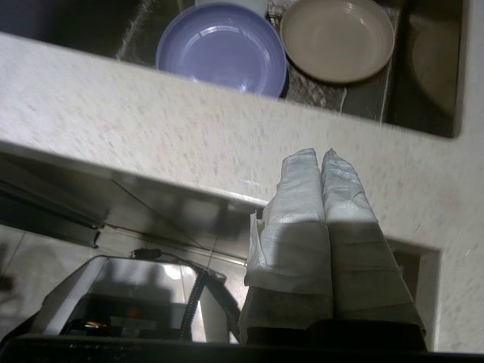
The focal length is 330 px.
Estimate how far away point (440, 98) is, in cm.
35.2
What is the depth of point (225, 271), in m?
0.959
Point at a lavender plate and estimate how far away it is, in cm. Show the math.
Position in the image: (222, 47)
Edge pixels: (164, 32), (285, 58)
Size in pixels = sqrt((285 - 164)^2 + (58 - 32)^2) = 124 px
Physical size ≈ 18.6 cm
Distance = focal length * physical size / size in pixels = 330 * 18.6 / 124 = 49.5 cm
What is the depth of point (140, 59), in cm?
55.5
